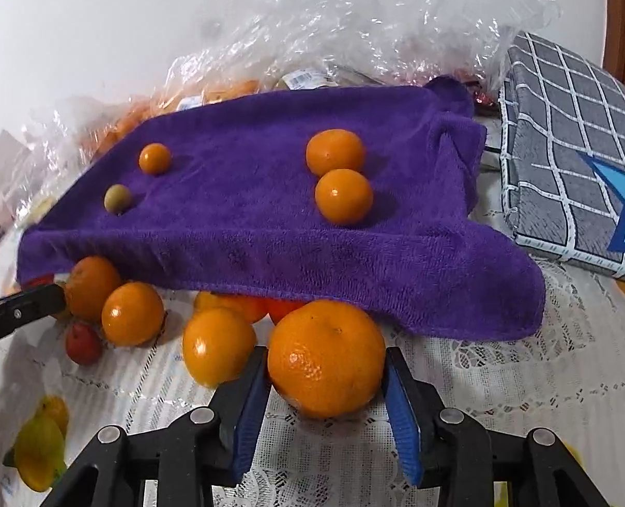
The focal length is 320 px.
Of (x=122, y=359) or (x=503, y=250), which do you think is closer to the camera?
(x=503, y=250)

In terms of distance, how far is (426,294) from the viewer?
11.3 centimetres

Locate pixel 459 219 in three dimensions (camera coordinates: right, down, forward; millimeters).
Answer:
(58, -14, 117)

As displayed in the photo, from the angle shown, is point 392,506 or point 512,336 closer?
point 392,506

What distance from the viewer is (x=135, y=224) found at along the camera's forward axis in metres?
0.224

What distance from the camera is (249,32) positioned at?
350 mm

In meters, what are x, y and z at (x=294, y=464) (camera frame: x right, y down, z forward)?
(-0.007, 0.078, 0.099)

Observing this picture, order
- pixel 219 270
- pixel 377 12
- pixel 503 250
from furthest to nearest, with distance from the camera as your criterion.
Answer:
1. pixel 377 12
2. pixel 219 270
3. pixel 503 250

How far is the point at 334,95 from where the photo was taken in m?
0.274

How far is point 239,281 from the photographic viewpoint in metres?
0.157

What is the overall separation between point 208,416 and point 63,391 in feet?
0.458

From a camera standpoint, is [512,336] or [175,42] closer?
[512,336]

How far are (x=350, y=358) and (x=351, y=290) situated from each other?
41 mm

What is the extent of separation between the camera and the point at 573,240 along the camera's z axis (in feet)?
0.407

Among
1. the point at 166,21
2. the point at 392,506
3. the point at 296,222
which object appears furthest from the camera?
the point at 166,21

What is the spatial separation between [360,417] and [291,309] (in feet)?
0.201

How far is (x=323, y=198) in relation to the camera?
0.170m

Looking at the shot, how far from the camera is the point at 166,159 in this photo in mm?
270

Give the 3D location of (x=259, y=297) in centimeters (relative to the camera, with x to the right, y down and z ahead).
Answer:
(-2.6, 2.2, 15.8)

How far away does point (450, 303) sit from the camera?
111 mm

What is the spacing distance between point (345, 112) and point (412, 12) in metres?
0.136

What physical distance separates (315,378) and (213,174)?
20.7 centimetres

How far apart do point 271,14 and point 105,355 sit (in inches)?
16.61
